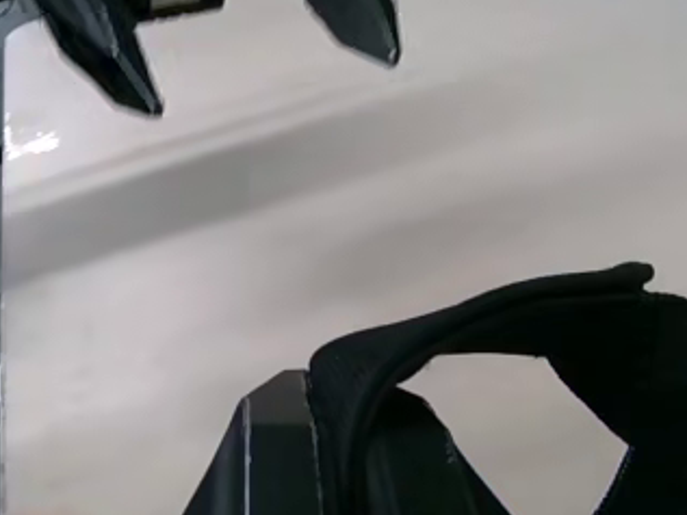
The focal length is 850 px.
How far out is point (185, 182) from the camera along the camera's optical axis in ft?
1.448

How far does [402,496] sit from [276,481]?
1.0cm

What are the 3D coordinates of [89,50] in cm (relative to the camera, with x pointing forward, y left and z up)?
(25.3, 7.6, 6.2)

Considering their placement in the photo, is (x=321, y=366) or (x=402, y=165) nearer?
(x=321, y=366)

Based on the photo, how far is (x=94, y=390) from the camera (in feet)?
1.094

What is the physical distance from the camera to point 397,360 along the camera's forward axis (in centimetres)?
8.4

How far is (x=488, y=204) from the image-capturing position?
40.3 cm

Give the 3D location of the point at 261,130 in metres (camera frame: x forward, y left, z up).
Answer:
(0.474, 0.047, 0.069)

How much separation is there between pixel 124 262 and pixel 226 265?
0.050 meters

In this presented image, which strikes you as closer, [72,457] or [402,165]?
[72,457]

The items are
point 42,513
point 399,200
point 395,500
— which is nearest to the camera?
point 395,500

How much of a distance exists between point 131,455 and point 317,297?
0.106 meters

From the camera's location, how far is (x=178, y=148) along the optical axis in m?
0.467

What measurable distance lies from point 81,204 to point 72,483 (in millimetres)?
179

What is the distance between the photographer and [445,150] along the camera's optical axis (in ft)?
1.445

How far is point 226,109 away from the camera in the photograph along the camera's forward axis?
49.5cm

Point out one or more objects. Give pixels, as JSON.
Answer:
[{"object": "strap handle", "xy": [532, 327]}]

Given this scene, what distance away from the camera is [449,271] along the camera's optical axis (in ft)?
1.213
